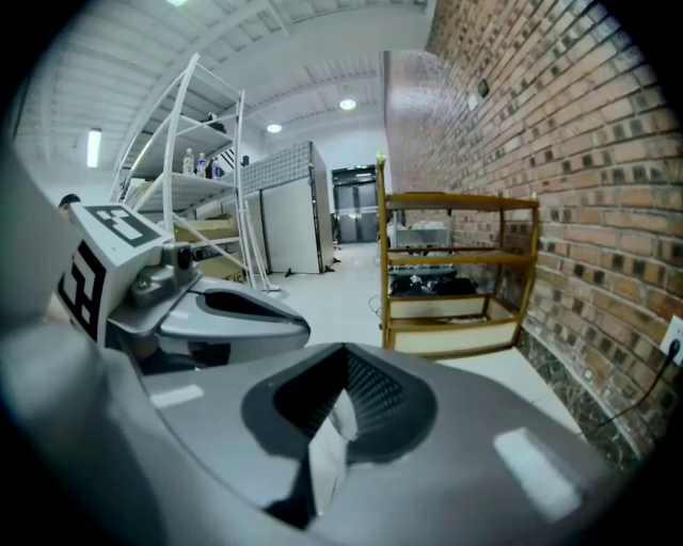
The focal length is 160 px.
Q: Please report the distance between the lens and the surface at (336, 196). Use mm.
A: 5225 mm
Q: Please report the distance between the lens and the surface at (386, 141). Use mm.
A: 4102 mm
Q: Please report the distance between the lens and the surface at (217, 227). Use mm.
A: 941 mm
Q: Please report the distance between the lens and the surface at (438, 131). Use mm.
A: 1169 mm
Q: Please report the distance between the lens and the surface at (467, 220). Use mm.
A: 1012 mm
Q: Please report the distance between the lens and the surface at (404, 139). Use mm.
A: 2435 mm
